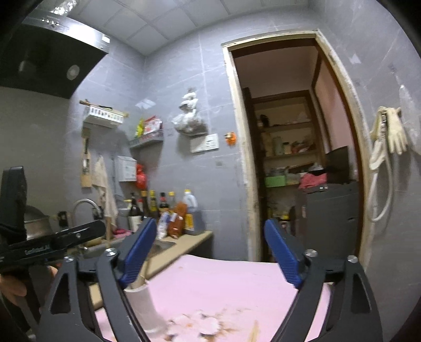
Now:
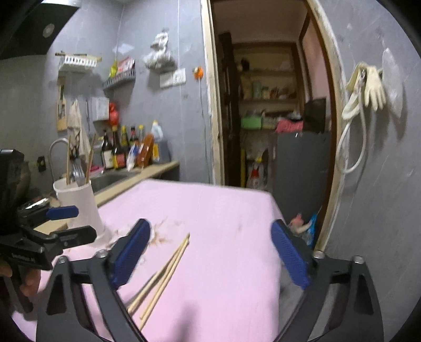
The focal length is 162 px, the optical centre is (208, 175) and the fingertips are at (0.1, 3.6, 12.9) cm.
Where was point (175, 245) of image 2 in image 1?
[246, 334]
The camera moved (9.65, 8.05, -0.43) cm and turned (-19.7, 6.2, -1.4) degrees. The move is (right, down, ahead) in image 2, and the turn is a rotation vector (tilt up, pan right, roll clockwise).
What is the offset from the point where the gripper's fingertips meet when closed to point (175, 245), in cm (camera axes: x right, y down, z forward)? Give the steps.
Match in image 1: (246, 334)
Lens distortion: too large to triangulate
Depth by eye ≈ 27.3 cm
Right of the camera ≈ -6.0 cm
Down from the camera ≈ 12.8 cm
From the fingertips = (right, down, depth) - fingertips = (-6.0, 12.8, 27.3) - (0.1, 3.6, 12.9) = (-6.1, 9.2, 14.4) cm
Is that point where the fingertips would close? no
